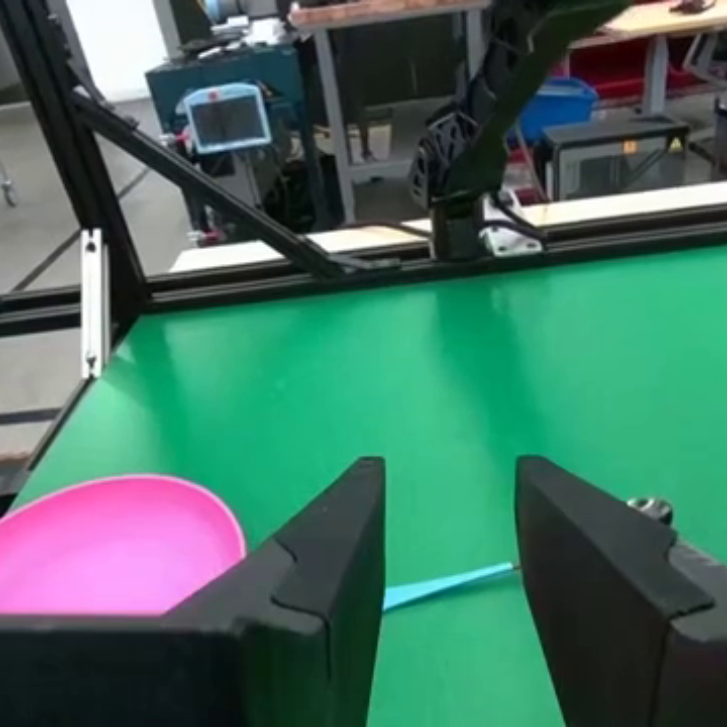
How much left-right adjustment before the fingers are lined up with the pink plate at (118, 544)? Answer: 18.3 centimetres left
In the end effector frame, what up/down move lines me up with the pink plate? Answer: 19.5 centimetres down
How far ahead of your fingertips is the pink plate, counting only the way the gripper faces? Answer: 25.2 centimetres
